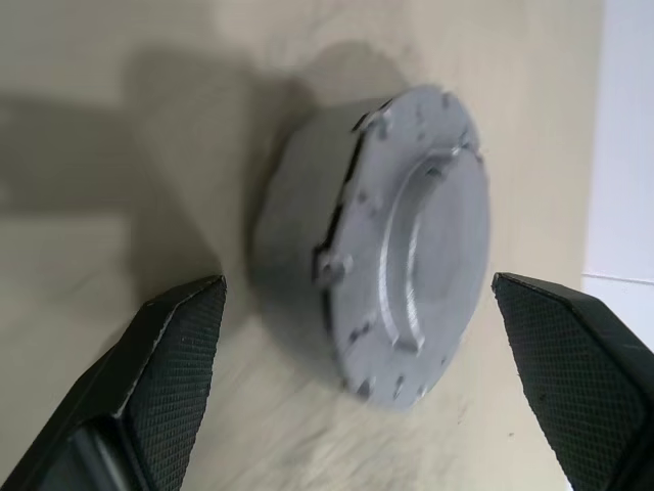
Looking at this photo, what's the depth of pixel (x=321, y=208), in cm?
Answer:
8.5 cm
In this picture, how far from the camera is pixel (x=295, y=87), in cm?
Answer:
10.9 cm
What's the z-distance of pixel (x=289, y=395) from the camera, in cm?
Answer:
11.9 cm
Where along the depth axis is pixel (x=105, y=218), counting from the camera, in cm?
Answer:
7.7 cm
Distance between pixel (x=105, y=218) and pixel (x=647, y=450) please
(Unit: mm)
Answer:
100 mm
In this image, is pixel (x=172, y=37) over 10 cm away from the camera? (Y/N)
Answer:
N
